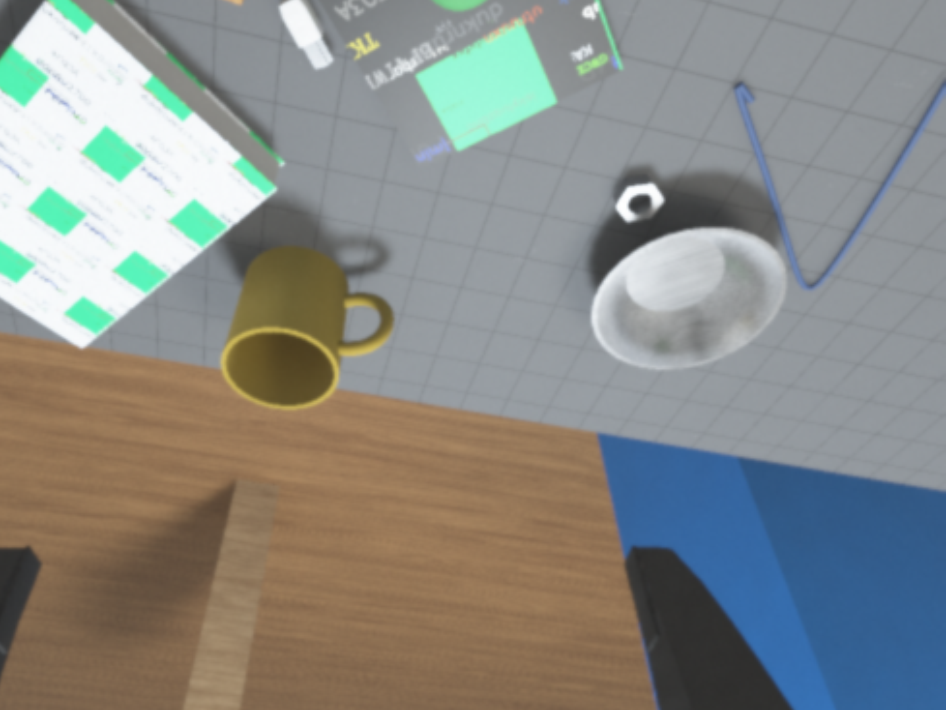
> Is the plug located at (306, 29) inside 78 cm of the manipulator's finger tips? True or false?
True
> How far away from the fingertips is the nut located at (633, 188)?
38.4 cm
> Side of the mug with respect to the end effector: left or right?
Left
